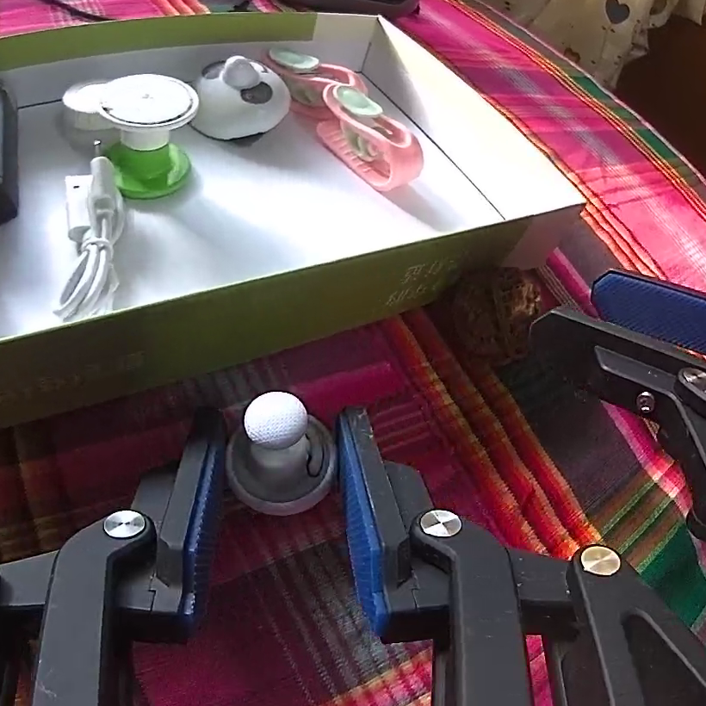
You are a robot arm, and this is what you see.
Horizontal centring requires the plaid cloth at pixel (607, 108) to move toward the left.
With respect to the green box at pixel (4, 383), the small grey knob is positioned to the right in the frame.
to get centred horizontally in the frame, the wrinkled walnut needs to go left.
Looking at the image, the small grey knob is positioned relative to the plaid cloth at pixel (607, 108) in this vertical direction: down.
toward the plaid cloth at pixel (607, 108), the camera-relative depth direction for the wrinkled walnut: farther
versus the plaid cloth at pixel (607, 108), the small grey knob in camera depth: closer
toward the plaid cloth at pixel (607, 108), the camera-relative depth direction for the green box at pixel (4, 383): farther
